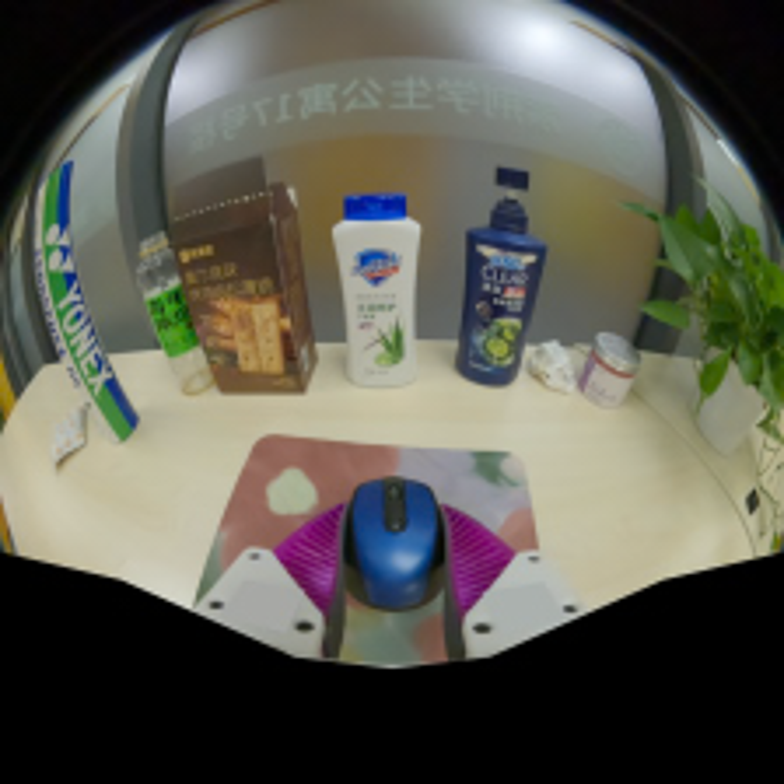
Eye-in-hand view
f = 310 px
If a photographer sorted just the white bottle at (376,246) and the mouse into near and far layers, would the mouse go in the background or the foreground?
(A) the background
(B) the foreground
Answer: (B)
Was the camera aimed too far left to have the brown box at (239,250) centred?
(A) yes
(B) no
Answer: (B)
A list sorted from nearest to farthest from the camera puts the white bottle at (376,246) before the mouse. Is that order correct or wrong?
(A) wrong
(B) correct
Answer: (A)
